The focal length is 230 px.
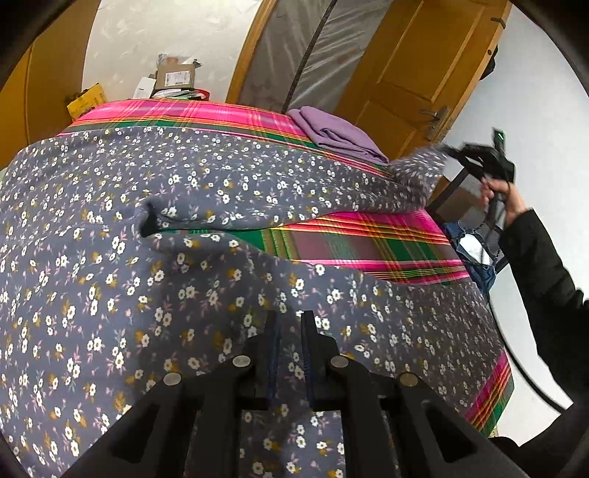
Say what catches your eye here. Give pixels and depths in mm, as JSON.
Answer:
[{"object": "floral garment", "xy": [147, 294], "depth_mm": 126}]

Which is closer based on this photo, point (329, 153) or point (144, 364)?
point (144, 364)

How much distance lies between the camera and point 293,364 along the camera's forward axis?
13.5 centimetres

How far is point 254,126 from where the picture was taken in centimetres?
39.0

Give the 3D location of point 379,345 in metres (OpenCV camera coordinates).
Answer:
(0.069, 0.070, 0.161)

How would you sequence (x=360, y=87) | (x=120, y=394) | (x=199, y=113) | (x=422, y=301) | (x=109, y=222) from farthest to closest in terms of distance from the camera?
(x=360, y=87) → (x=199, y=113) → (x=422, y=301) → (x=109, y=222) → (x=120, y=394)

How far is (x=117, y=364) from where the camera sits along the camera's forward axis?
0.300ft

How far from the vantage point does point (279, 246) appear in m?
0.203

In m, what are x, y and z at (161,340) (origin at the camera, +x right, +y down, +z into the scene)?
(-0.079, 0.050, 0.113)

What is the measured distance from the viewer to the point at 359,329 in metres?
0.167

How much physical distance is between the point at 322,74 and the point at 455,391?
1.829 meters

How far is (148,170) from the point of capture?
0.195 metres

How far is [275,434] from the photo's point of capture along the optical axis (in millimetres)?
101

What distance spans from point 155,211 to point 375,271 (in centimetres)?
21.1

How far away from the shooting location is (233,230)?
19.3cm

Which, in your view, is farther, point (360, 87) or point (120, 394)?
point (360, 87)

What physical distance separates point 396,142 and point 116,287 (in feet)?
3.865

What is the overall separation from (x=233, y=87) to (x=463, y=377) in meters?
1.455
